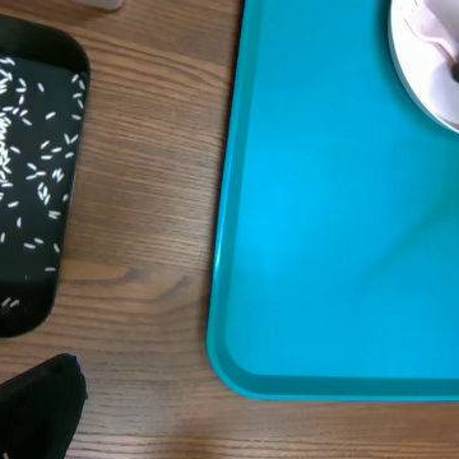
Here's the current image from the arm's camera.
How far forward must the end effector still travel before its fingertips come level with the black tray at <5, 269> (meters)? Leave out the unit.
0.161

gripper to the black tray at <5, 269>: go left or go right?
left

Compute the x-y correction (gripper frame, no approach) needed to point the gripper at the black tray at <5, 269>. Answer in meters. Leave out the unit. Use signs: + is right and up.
-0.182, -0.071

